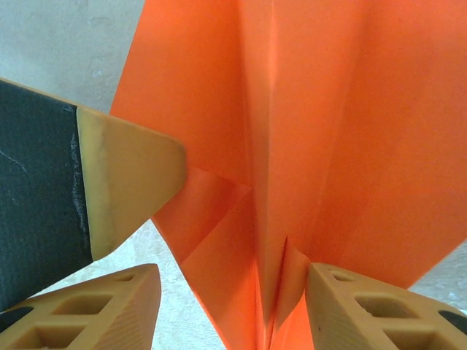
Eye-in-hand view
**What is the lateral distance, with direction, from the gripper tips to the folded layers near x=328, y=109? Give it in cm.**
3.1 cm right, roughly.

**In the direction the fingers point, how far is the folded layers near x=328, y=109 ahead of the jaws? Give it in cm.**
Something like 2.5 cm.

